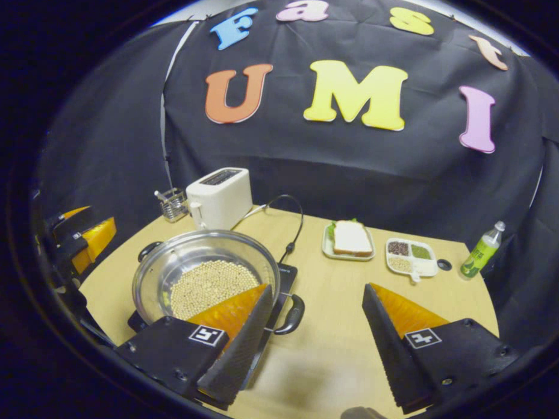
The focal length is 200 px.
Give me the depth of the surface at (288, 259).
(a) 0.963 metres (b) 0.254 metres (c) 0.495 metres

(c)

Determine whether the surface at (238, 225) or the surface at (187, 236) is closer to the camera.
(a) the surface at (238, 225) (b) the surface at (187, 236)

(b)

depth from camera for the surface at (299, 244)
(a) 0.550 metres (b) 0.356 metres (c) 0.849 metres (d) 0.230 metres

(a)

